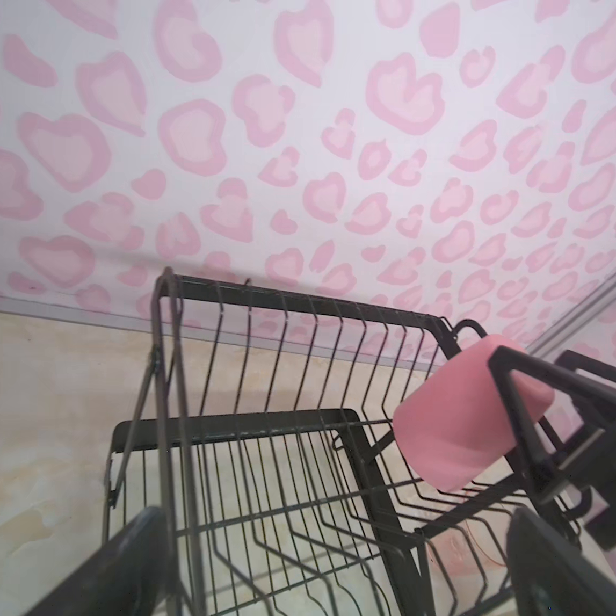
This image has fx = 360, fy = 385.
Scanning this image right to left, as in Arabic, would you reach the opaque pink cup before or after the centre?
Before.
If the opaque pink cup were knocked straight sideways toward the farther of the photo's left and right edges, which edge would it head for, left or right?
Left.
